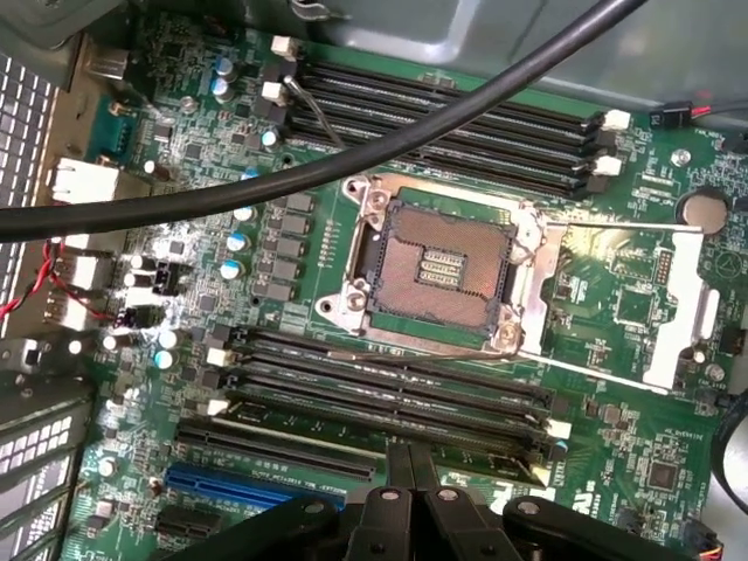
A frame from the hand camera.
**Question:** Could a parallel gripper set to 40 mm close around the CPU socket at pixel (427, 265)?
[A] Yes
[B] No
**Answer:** [B] No

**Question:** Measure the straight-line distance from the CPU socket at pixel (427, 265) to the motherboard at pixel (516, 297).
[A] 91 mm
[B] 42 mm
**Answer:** [B] 42 mm

